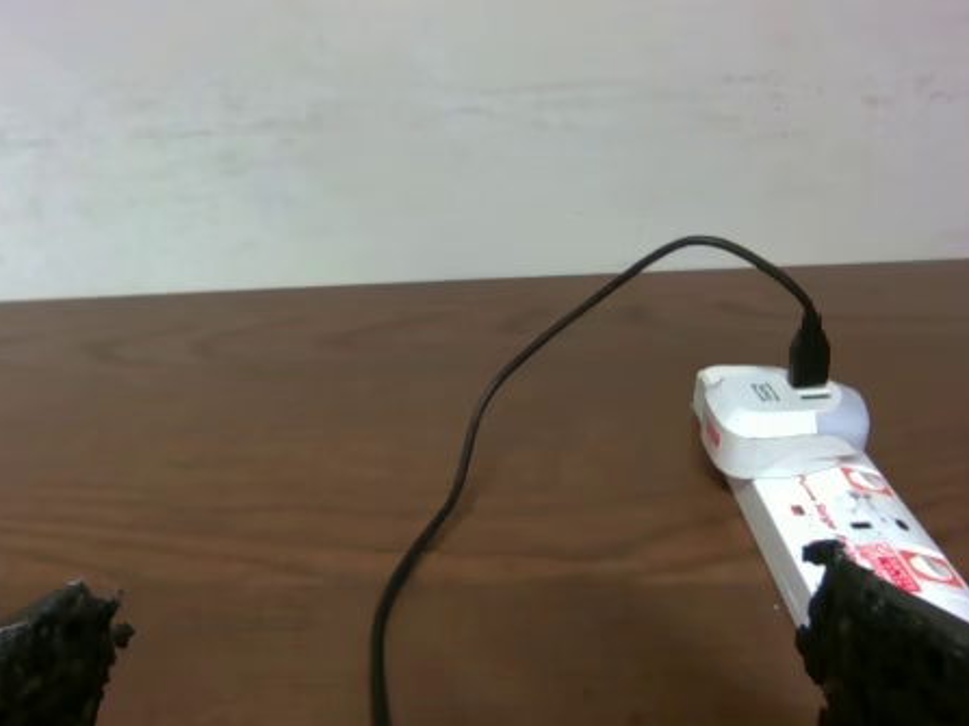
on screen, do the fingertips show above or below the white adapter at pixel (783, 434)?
Below.
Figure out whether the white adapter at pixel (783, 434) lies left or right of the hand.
Right.
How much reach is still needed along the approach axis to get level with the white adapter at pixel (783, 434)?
Around 21.2 cm.
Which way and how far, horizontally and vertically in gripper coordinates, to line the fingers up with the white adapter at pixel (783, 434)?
Right: 15.6 cm, down: 8.2 cm.
